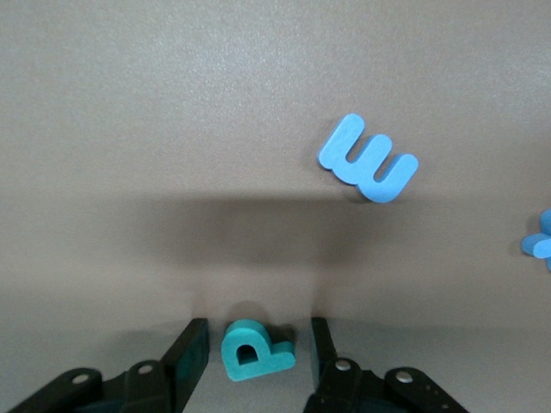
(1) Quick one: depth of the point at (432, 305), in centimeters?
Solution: 15.4 cm.
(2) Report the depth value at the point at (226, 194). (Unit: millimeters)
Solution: 141 mm.
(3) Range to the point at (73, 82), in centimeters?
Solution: 13.1 cm.
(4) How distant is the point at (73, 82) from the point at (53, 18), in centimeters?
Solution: 2.4 cm.
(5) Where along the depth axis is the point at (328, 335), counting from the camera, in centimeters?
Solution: 14.1 cm.
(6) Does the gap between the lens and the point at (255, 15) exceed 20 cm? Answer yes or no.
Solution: No.
